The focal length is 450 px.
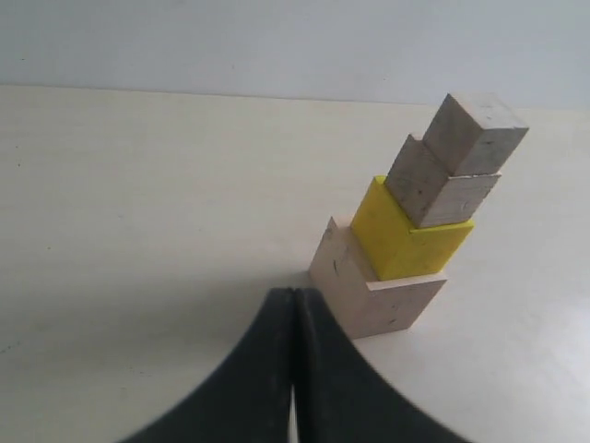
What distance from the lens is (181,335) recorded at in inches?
14.69

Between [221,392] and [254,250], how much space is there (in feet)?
1.280

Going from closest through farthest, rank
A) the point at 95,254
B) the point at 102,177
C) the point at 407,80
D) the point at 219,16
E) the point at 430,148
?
1. the point at 430,148
2. the point at 95,254
3. the point at 102,177
4. the point at 219,16
5. the point at 407,80

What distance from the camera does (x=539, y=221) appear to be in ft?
2.030

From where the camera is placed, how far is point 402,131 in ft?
2.324

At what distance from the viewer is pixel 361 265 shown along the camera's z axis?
1.213 ft

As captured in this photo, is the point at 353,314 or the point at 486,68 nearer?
the point at 353,314

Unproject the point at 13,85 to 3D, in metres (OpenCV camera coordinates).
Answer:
(-0.340, -0.140, 0.556)

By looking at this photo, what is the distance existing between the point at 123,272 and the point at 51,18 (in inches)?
12.37

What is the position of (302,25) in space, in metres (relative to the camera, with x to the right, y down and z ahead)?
(0.013, -0.235, 0.613)

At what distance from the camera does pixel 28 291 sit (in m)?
0.370

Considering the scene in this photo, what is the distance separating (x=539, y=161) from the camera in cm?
74.4

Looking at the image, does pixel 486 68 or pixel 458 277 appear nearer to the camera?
pixel 458 277

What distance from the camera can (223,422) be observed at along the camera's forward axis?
62 millimetres

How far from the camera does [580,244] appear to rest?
604 millimetres

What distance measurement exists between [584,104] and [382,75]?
0.512 metres

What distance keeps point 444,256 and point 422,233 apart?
1.96 inches

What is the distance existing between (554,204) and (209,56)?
52.9 centimetres

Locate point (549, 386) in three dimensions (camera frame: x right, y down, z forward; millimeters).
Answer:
(239, 173, 427)

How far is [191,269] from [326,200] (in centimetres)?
19.1

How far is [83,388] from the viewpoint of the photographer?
327mm

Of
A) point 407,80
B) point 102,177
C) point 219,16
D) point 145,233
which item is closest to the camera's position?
point 145,233

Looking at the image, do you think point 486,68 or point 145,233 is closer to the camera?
point 145,233
